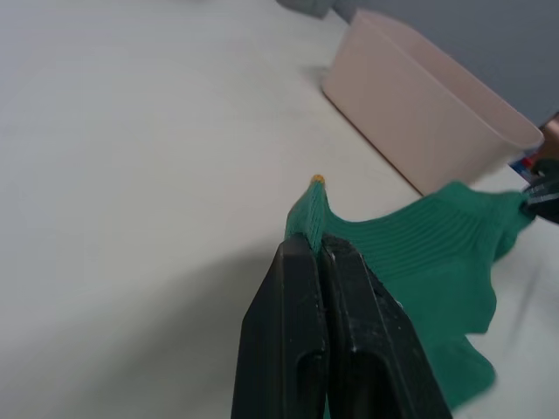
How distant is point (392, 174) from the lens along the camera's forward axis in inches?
15.62

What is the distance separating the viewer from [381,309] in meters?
0.063

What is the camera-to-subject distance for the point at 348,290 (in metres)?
0.065

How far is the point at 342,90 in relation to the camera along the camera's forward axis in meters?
0.421

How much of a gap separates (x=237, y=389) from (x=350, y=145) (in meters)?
0.370

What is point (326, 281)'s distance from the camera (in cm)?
7.0

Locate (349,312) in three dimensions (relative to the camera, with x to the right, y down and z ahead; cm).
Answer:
(1.2, 1.8, 6.1)

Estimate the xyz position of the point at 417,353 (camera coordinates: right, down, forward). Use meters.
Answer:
(0.023, 0.025, 0.058)

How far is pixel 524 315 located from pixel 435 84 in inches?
9.65

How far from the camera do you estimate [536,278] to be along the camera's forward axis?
0.386m

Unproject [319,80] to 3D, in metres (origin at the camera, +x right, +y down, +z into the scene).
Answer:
(0.056, -0.178, 0.479)

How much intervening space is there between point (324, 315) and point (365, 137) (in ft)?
1.291

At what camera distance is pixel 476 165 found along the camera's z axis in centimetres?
34.6

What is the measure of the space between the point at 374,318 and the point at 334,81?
1.342ft

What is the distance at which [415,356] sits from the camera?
0.187 feet

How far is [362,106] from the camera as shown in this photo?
0.408 meters

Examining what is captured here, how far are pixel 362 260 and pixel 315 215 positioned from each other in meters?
0.017

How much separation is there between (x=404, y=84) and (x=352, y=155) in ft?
0.304
